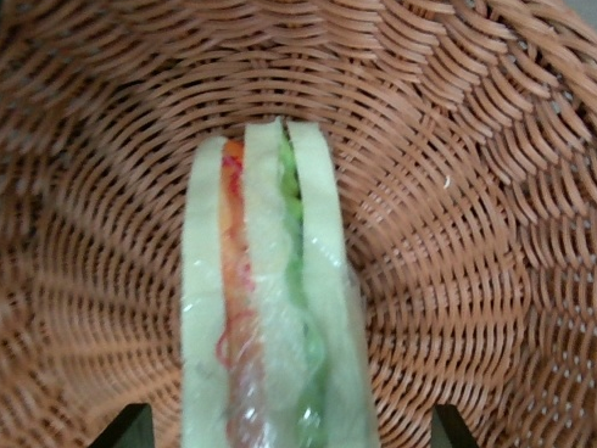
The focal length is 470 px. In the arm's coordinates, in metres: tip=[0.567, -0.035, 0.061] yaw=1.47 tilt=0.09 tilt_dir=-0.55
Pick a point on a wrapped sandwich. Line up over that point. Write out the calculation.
Wrapped sandwich: pixel (273, 351)
Spot straight below the gripper: (296, 410)
Offset right in the image: about -0.002 m
Offset up in the image: about 0.034 m
Image right, in the arm's axes = (cos(yaw), sin(yaw)) = (cos(1.47), sin(1.47)) = (0.101, 0.995)
Image up, in the arm's axes = (-sin(yaw), cos(yaw)) = (-0.995, 0.101)
Move = offset right * image right + offset up * image up = -0.002 * (0.101, 0.995) + 0.034 * (-0.995, 0.101) = (-0.034, 0.001) m
Target = tip + move = (0.567, -0.035) + (-0.034, 0.001) = (0.533, -0.034) m
Length of the move = sqrt((-0.034)^2 + 0.001^2) = 0.034 m
Lined up before the move (within 0.02 m)? 0.034 >= 0.02, so no
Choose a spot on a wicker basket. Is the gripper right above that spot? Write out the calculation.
Wicker basket: pixel (523, 203)
Spot straight below the gripper: (296, 410)
Offset right in the image: about 0.086 m
Offset up in the image: about 0.067 m
Image right, in the arm's axes = (cos(yaw), sin(yaw)) = (cos(1.47), sin(1.47)) = (0.101, 0.995)
Image up, in the arm's axes = (-sin(yaw), cos(yaw)) = (-0.995, 0.101)
Move = offset right * image right + offset up * image up = 0.086 * (0.101, 0.995) + 0.067 * (-0.995, 0.101) = (-0.058, 0.092) m
Target = tip + move = (0.567, -0.035) + (-0.058, 0.092) = (0.509, 0.057) m
Length of the move = sqrt((-0.058)^2 + 0.092^2) = 0.109 m
Lined up (within 0.02 m)? 0.109 >= 0.02, so no
